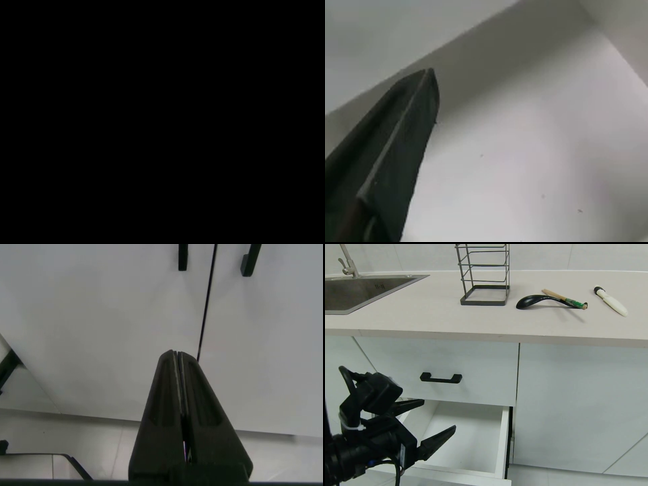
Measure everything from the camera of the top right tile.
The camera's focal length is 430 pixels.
1. How far from the camera would you say the spot at (395,25) is?
[1] 0.128 metres [2] 0.234 metres
[2]
2. Find the real distance, not the image one, between the spot at (395,25) and the spot at (342,66).
[1] 0.075 metres [2] 0.009 metres [3] 0.018 metres [4] 0.037 metres
[4]
3. Who's closer to the camera, the spot at (325,73) or the spot at (532,130)?
[1] the spot at (325,73) [2] the spot at (532,130)
[1]
4. Range to the spot at (388,35)?
[1] 0.238 metres [2] 0.144 metres
[1]
5. Is the spot at (364,76) nearer than 0.5 metres to the camera or not?
[1] No [2] Yes
[2]
6. Find the distance between the spot at (342,66) and the camera.
[1] 0.244 metres [2] 0.161 metres [3] 0.107 metres
[1]
7. camera to the spot at (424,12) distance pls
[1] 0.236 metres [2] 0.124 metres
[1]
